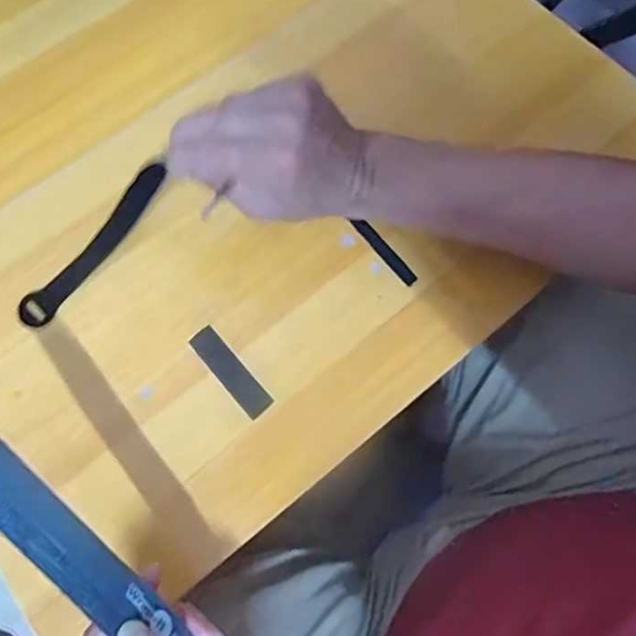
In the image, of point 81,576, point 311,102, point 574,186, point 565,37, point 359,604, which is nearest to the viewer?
point 81,576

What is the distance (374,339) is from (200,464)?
0.148 meters

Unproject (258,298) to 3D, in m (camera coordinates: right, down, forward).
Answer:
(-0.045, -0.014, 0.417)

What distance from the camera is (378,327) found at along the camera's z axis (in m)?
0.424

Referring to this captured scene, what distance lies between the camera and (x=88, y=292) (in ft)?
1.312

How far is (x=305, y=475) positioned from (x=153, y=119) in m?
0.290

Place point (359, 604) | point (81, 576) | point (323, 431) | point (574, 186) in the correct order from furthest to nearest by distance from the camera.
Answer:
point (359, 604) > point (323, 431) > point (574, 186) > point (81, 576)

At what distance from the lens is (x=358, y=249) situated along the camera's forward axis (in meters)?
0.433

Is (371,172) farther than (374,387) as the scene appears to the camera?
No

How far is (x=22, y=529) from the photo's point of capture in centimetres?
26.3

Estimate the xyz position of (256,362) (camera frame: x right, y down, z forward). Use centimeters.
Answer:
(-4.5, 3.1, 40.4)

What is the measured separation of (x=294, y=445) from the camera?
393 mm

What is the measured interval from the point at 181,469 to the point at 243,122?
22.3 centimetres

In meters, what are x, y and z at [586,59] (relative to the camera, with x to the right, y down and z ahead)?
(0.227, -0.224, 0.520)

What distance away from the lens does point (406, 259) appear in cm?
43.6

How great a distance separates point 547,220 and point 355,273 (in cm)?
12.9

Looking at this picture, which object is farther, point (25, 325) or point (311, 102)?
point (25, 325)

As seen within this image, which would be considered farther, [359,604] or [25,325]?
[359,604]

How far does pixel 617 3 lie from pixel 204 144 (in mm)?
1314

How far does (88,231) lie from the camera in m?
0.408

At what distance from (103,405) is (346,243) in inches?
8.21

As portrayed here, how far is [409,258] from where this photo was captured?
436mm

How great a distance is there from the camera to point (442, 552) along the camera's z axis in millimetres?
441
